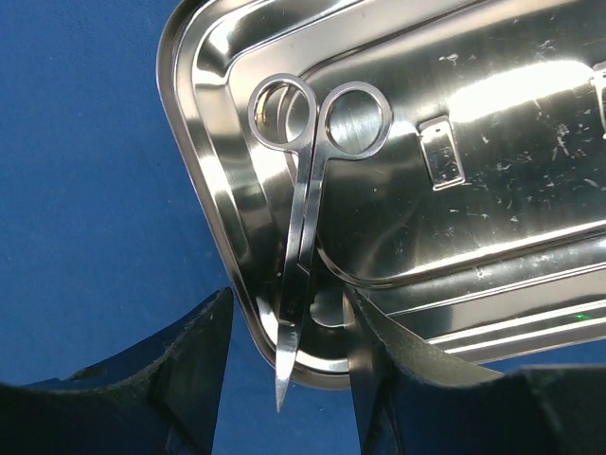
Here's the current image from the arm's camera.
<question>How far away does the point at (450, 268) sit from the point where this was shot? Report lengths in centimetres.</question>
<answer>The depth is 14.4 centimetres.</answer>
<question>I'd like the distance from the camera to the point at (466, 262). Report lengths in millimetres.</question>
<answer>It's about 142 millimetres away.</answer>
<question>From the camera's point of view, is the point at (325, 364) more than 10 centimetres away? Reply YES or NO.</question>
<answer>YES</answer>
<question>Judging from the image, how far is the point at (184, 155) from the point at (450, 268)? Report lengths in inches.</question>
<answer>My estimate is 4.5 inches.</answer>
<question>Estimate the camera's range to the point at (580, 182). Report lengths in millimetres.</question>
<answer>The point at (580, 182) sits about 130 millimetres away.</answer>
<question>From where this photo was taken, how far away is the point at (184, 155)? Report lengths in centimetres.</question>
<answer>Estimated at 14.9 centimetres.</answer>
